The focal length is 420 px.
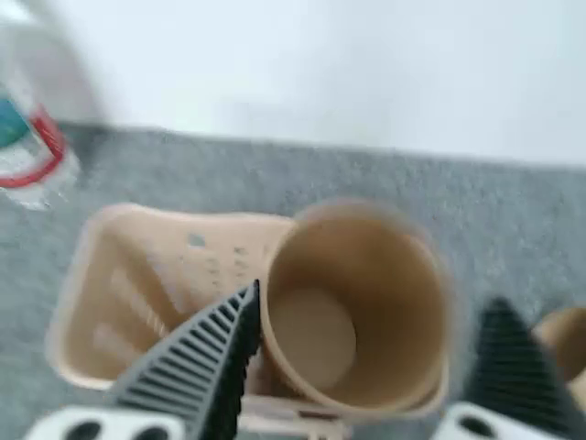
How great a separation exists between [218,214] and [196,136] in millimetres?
79

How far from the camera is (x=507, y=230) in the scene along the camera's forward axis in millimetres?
331

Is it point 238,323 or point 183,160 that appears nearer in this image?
point 238,323

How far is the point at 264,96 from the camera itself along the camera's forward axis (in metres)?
0.336

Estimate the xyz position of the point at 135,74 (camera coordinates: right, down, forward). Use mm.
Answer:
(-116, -110, 325)

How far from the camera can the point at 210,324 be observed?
0.339 feet

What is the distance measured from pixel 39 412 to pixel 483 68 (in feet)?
1.264

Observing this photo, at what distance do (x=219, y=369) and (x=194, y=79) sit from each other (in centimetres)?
28.0

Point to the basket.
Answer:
(129,275)

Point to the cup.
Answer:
(352,302)

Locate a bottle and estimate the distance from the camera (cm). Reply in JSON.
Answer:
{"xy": [27, 156], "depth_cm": 29.0}

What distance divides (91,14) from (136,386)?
280 mm

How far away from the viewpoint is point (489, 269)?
0.318 meters

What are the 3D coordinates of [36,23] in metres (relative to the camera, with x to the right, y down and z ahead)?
(-0.172, -0.133, 0.289)

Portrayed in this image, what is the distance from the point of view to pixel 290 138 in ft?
1.232

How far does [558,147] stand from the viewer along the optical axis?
14.15 inches

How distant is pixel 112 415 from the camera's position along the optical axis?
0.240 ft

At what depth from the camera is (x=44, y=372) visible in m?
0.288

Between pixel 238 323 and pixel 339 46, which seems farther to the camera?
pixel 339 46
